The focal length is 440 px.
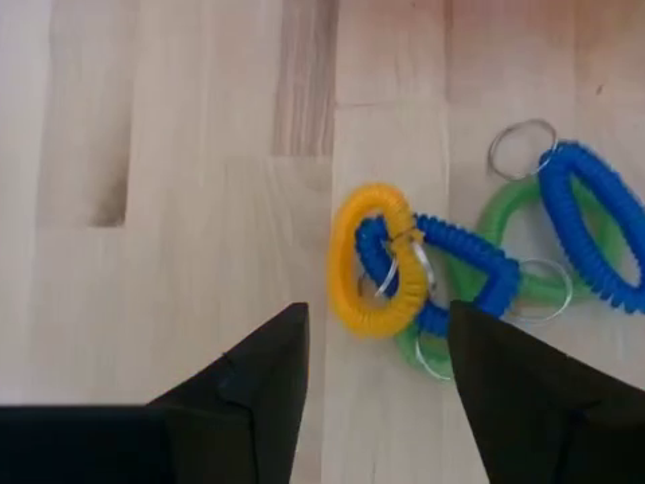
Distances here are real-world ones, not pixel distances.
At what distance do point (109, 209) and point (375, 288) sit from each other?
0.122m

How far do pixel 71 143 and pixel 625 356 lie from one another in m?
0.241

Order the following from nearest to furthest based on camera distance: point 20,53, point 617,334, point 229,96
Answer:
1. point 617,334
2. point 229,96
3. point 20,53

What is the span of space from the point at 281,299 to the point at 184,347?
0.046m

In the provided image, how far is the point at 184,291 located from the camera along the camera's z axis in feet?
0.602

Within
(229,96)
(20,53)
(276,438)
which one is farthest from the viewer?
(20,53)

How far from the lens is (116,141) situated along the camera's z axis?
0.639 ft

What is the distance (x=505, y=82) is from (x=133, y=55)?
159 millimetres

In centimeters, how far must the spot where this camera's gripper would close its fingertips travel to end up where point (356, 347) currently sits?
6.3

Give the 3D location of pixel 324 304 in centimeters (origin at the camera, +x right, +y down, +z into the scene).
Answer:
(0.1, 2.5, 17.2)

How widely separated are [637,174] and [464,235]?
70 millimetres

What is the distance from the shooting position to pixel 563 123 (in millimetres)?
160

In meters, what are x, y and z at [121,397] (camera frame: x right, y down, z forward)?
(-0.085, 0.066, 0.186)

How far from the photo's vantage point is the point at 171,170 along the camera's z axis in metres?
0.189

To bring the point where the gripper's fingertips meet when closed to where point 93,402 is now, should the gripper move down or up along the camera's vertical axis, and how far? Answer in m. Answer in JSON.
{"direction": "down", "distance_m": 0.050}

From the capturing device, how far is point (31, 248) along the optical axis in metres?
0.199

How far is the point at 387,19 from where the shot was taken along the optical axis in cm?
17.6

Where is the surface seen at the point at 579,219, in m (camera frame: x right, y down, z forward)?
(0.086, -0.007, 0.143)

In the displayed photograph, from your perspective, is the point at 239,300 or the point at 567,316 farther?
the point at 239,300

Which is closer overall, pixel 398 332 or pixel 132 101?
pixel 398 332

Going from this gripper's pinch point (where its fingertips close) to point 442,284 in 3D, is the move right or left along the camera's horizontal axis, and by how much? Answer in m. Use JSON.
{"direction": "right", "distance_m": 0.031}

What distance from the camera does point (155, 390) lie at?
0.183 meters

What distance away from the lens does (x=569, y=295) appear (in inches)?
6.08

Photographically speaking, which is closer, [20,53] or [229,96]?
[229,96]

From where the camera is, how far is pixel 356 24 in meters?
0.178

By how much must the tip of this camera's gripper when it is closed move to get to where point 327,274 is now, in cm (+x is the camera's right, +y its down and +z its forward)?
(-1.2, -0.7, 6.3)

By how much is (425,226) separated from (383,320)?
0.036 m
